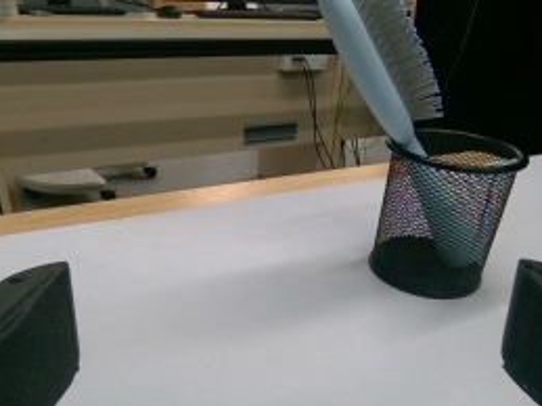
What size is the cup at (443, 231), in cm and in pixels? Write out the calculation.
Actual size ~ 12.4 cm
Edges: (432, 295), (461, 133)
Size in the image = sqrt((461 - 432)**2 + (295 - 133)**2) = 165 px
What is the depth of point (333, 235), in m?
0.400
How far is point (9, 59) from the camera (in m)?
0.929
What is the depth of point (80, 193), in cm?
192.6
